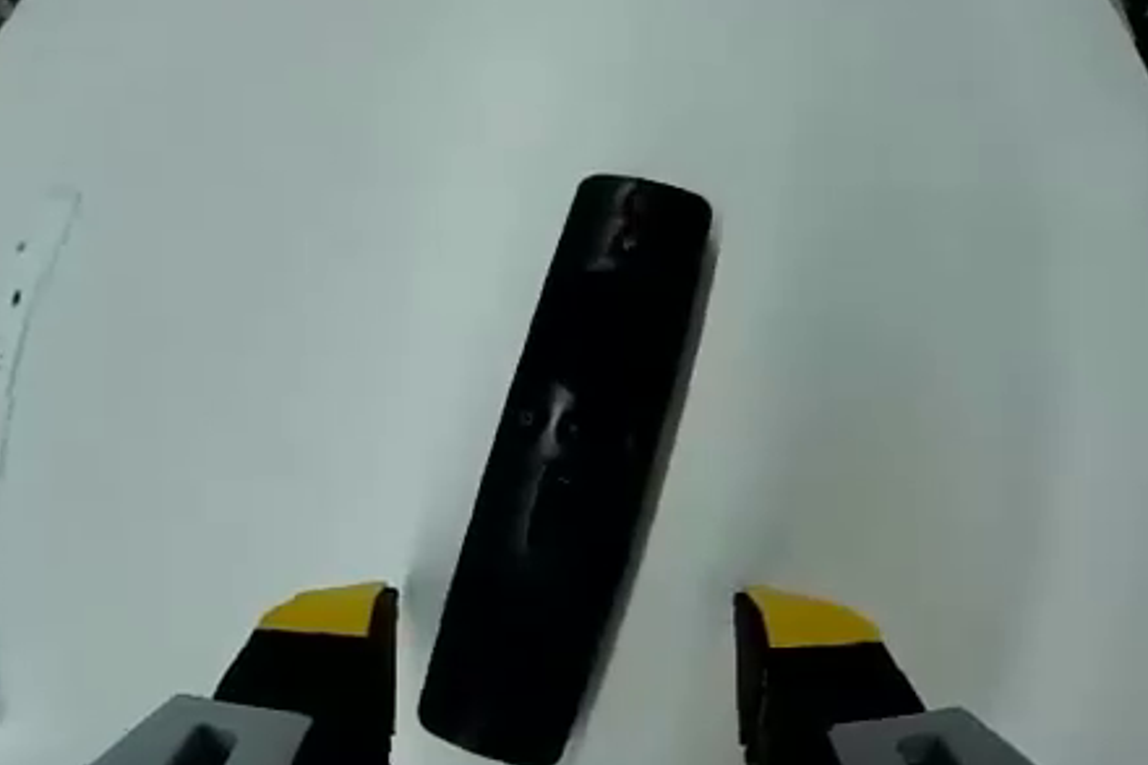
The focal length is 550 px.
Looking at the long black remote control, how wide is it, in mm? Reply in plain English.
It measures about 37 mm.
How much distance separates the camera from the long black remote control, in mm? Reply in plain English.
Looks like 122 mm.
